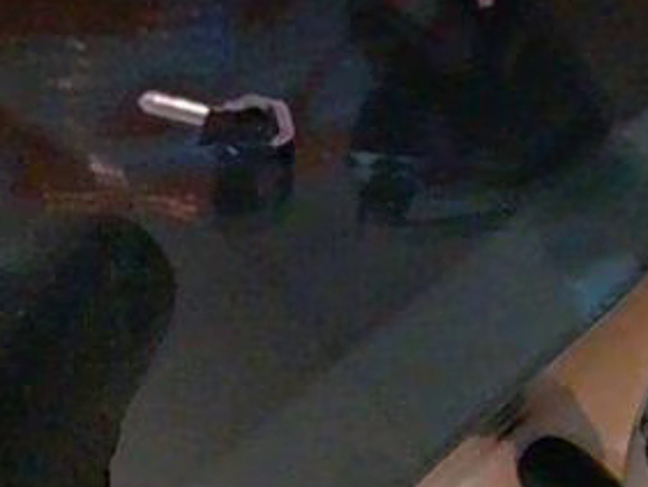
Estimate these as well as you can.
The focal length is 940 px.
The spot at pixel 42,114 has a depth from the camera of eleven inches.
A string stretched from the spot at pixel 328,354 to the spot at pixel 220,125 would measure three inches.
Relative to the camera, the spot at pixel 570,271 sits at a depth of eleven inches.
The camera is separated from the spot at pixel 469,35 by twelve inches.
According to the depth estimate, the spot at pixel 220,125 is eleven inches from the camera.
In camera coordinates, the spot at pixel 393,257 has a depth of eleven inches.
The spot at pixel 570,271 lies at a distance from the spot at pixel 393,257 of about two inches.
